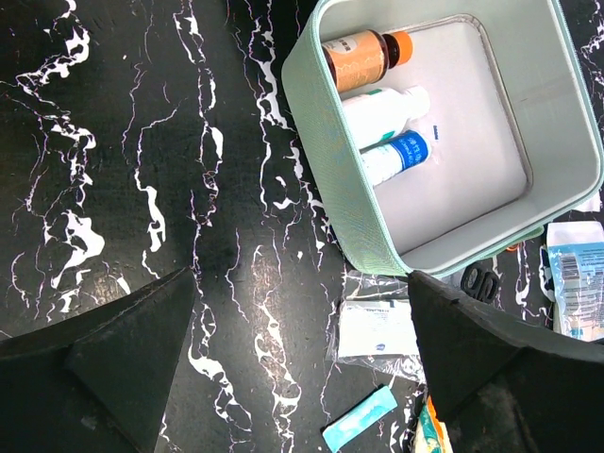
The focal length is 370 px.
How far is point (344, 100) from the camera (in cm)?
30.9
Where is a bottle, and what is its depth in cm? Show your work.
Location: (360, 58)
Edges: (362, 31), (378, 80)
Size in pixels = sqrt((378 - 362)^2 + (80 - 31)^2) = 52 px
Real size ≈ 4.2 cm
Depth = focal length * real size / size in pixels = 370 * 4.2 / 52 = 29.9 cm
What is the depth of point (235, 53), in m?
0.322
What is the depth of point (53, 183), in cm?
27.4
